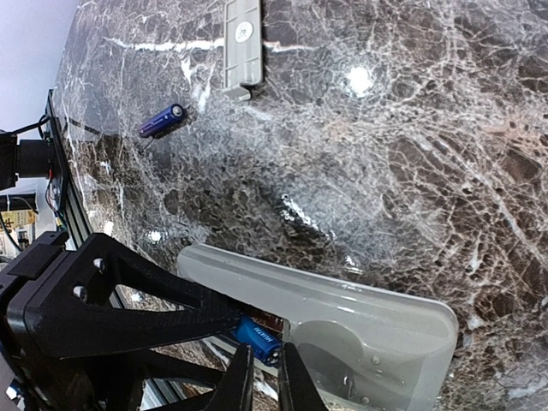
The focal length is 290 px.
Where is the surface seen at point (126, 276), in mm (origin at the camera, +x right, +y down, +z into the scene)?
(-64, 32, 122)

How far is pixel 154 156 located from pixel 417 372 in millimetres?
187

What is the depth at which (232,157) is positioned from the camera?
0.460 ft

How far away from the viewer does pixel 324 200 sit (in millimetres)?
111

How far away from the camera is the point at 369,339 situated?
0.261 feet

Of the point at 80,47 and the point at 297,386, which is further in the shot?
the point at 80,47

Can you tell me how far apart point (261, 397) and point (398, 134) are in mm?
148

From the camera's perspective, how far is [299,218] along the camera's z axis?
0.390 ft

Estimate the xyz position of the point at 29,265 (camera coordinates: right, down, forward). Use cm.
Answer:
(-9.7, 2.5, 9.2)

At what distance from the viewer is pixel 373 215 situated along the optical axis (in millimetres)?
99

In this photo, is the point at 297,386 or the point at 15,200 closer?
the point at 297,386

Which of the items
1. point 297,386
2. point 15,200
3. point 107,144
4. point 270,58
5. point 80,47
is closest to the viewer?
point 297,386

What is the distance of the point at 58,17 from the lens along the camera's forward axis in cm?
37.7

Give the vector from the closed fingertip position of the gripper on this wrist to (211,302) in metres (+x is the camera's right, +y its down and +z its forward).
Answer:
(-0.023, -0.013, 0.019)

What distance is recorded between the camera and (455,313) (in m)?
0.081

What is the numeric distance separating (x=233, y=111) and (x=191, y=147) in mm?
36

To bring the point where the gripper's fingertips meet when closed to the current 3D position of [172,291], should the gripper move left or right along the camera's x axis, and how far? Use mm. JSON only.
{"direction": "left", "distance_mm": 40}

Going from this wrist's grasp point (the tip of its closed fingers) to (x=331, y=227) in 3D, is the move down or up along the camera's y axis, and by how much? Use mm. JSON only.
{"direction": "up", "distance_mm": 44}

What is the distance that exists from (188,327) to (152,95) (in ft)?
0.520

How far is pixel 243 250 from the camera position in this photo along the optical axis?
0.139 meters

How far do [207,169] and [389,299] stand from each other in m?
0.109

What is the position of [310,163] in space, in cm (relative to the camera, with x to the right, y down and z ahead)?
(1.8, -1.7, 11.4)

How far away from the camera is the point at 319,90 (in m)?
0.108

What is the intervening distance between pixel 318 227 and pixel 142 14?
0.230 meters

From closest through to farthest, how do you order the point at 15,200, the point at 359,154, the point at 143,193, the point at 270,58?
the point at 359,154
the point at 270,58
the point at 143,193
the point at 15,200

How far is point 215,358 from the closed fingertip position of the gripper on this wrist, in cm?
8.6

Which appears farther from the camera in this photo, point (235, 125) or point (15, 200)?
point (15, 200)
